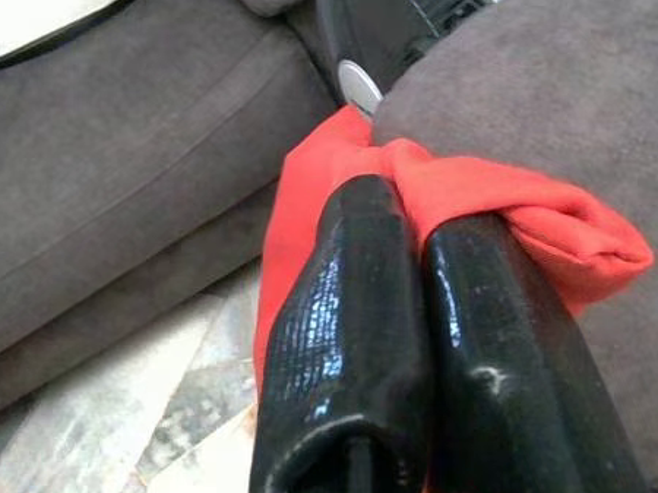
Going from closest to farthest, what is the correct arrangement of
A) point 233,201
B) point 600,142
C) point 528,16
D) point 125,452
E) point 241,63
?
point 600,142 < point 528,16 < point 241,63 < point 233,201 < point 125,452

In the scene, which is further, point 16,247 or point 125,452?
point 125,452

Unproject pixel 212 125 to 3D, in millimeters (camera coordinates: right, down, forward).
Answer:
(-151, -156, 754)

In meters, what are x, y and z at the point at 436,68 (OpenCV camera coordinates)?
(0.061, -0.103, 0.338)

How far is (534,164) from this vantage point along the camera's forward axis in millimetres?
276

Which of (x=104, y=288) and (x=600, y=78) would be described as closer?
(x=600, y=78)

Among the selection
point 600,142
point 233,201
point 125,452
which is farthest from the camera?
point 125,452

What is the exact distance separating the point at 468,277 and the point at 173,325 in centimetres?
106.3

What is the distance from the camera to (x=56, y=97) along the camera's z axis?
2.566 feet

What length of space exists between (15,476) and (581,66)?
1.067 metres

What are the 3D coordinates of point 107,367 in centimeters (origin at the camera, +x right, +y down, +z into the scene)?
(-39.9, 21.6, 106.7)

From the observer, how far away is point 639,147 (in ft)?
0.858

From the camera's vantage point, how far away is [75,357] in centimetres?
95.9

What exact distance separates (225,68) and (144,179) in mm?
178

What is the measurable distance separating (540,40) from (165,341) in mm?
897

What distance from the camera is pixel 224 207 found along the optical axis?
2.775 feet

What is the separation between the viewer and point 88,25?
2.828 feet

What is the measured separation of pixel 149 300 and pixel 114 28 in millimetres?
412

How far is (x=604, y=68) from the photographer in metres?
0.279

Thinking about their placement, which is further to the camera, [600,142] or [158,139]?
[158,139]

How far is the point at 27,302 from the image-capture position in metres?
0.817

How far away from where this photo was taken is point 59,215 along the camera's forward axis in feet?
2.500
